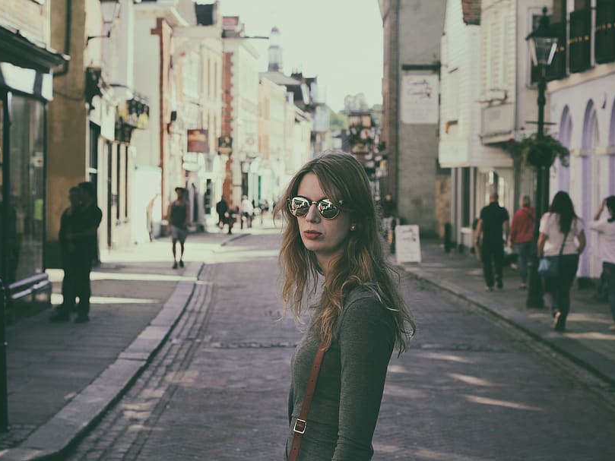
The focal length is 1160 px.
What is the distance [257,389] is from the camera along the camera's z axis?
10580mm

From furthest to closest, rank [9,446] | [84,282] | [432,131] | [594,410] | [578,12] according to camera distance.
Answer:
[432,131], [578,12], [84,282], [594,410], [9,446]

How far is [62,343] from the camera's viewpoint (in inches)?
524

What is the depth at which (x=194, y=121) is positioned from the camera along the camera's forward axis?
59.8 meters

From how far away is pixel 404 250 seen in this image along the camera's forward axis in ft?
95.5

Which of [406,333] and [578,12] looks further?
[578,12]

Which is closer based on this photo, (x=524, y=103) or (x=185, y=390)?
(x=185, y=390)

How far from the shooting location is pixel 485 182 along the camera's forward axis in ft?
116

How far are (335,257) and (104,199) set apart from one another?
28187 mm

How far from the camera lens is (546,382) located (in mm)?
11217

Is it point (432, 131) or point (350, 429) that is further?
point (432, 131)

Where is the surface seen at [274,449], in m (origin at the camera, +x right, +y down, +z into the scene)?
(-0.23, 1.53, 8.07)

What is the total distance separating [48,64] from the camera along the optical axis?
16735 mm

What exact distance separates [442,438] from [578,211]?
53.8 feet

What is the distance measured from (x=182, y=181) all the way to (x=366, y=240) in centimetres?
5184

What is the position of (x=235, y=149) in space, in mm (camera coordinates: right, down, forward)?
(-4754, -5305, 76396)

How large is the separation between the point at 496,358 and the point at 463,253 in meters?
23.3

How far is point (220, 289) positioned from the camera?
2269cm

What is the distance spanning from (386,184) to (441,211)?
8.60m

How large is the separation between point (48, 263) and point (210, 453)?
61.4ft

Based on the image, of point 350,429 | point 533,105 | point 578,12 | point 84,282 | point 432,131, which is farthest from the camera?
point 432,131

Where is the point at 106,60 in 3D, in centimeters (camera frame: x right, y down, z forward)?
(-539, -456, 3107)

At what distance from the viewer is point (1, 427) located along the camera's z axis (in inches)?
325
